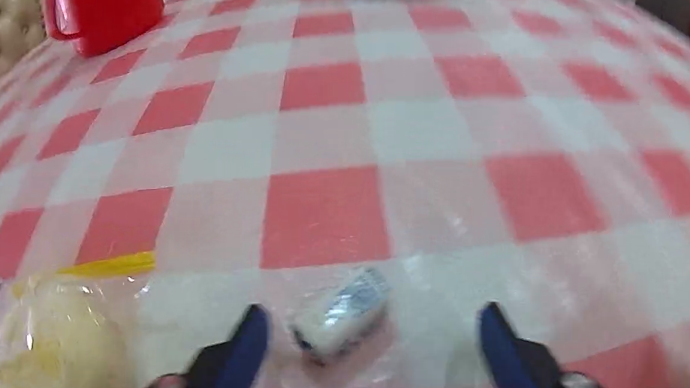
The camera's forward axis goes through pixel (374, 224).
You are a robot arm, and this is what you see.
Roughly where is the small blue-and-white wrapped candy relative to the camera, in m? Use x right, y down, z forward for the axes and give x, y, z. [-0.010, 0.032, 0.113]
